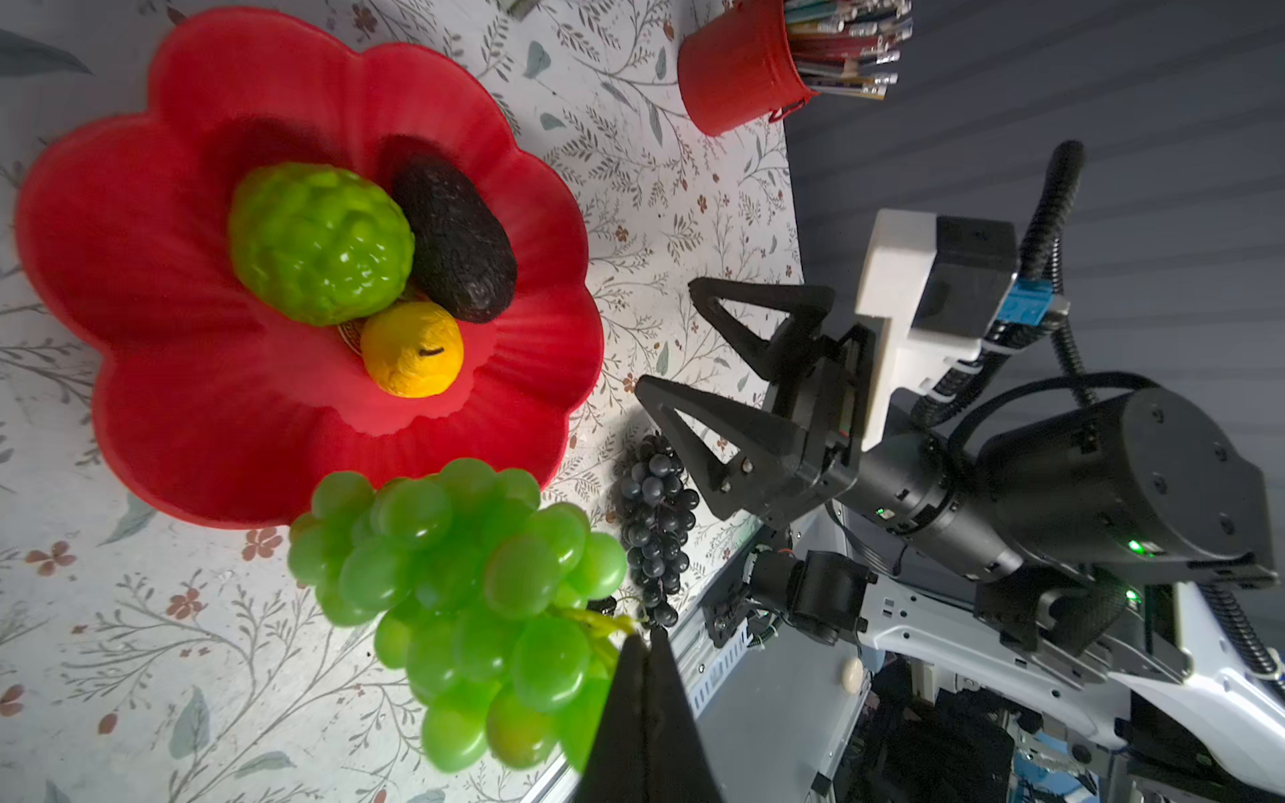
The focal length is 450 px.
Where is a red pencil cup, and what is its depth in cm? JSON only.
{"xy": [738, 76], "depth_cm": 41.5}
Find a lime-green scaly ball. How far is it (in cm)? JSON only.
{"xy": [318, 229], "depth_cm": 19.2}
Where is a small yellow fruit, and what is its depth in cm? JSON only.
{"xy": [412, 344], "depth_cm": 23.2}
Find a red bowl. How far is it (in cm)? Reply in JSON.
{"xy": [238, 403], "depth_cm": 21.9}
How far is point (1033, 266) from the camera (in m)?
0.164
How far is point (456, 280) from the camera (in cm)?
25.4
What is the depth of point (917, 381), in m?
0.196
